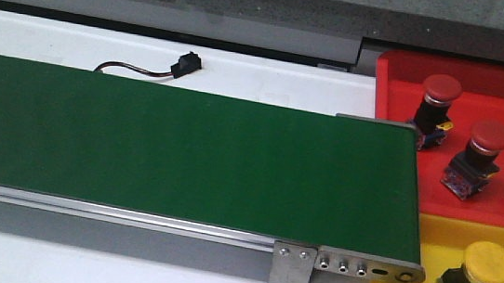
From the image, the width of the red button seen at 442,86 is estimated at 3.5 centimeters.
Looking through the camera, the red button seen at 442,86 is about 46.0 centimeters away.
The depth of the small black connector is 56.0 centimeters.
